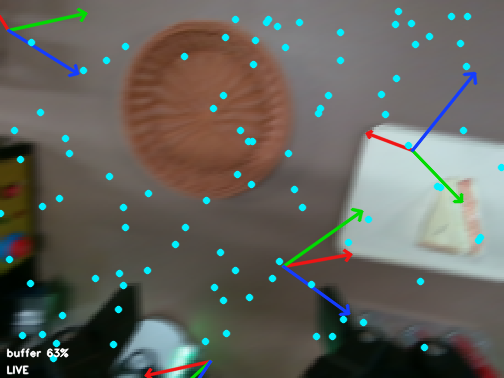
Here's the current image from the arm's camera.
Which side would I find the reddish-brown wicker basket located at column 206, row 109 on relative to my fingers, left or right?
left
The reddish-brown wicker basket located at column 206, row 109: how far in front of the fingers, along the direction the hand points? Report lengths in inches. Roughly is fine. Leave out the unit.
16
